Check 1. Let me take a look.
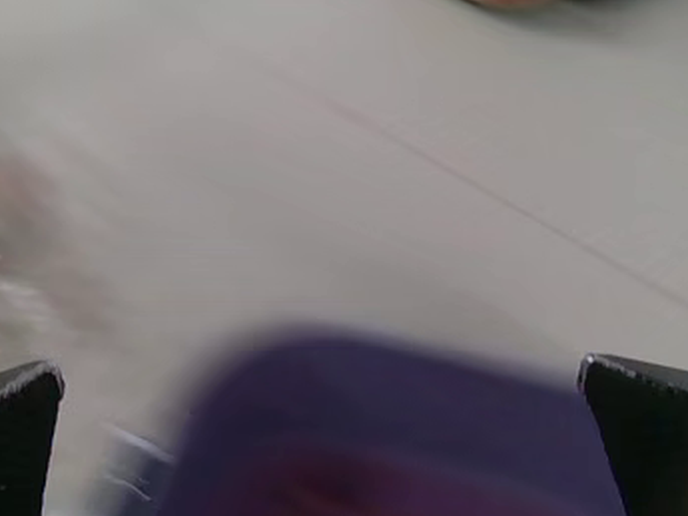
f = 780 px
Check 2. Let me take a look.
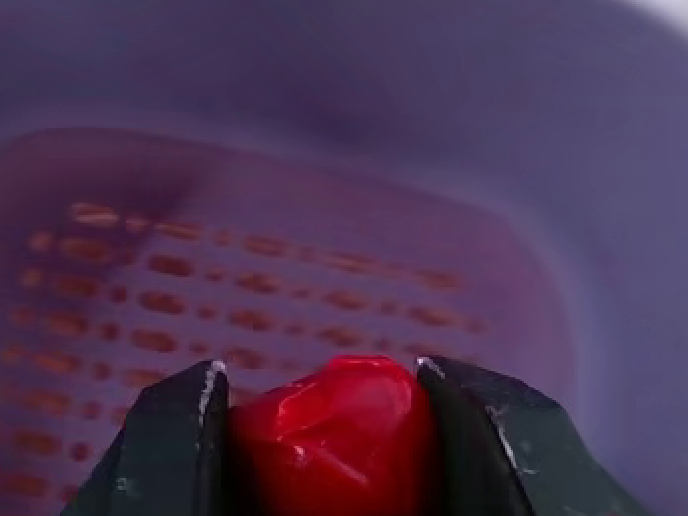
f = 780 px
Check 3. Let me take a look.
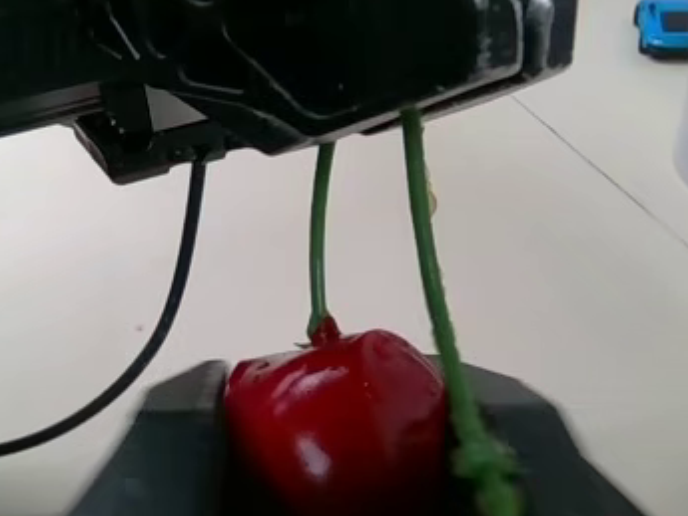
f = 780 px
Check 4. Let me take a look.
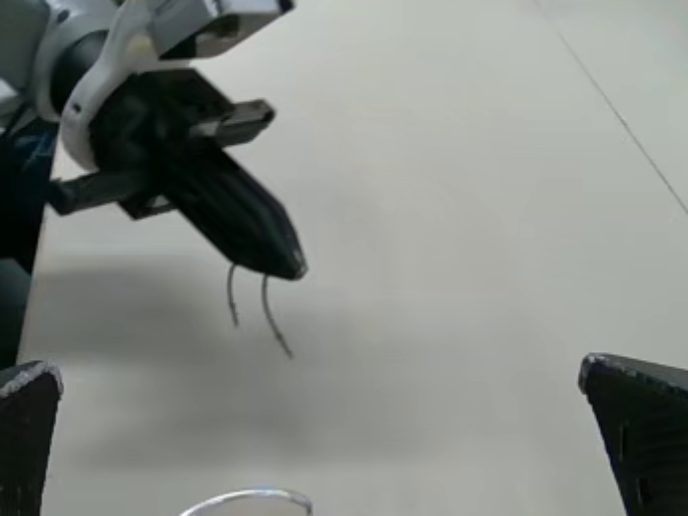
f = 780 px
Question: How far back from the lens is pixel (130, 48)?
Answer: around 30.8 cm

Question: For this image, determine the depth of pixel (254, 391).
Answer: around 36.8 cm

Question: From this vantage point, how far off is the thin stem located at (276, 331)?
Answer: around 39.7 cm

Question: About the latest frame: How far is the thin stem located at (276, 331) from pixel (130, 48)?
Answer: around 15.8 cm

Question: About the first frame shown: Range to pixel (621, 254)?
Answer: around 36.5 cm

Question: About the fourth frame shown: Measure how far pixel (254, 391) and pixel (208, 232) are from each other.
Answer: around 8.4 cm

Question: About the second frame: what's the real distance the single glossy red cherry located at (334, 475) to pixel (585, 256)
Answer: around 10.3 cm

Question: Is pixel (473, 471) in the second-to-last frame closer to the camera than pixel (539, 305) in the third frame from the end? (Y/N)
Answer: Y

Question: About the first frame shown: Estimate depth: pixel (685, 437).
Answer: around 8.3 cm

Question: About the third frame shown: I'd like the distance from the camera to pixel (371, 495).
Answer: around 7.3 cm

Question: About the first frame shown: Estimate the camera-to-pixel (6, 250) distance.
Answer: around 34.5 cm

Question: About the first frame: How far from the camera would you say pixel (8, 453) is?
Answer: around 7.8 cm

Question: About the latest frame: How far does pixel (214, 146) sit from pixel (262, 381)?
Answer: around 11.6 cm

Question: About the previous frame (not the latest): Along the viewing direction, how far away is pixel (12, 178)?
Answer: around 53.3 cm

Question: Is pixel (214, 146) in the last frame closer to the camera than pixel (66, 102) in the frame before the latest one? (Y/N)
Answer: N

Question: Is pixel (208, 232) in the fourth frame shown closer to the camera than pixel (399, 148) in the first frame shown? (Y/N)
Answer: Y

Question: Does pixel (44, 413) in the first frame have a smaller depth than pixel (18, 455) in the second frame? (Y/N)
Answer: Y

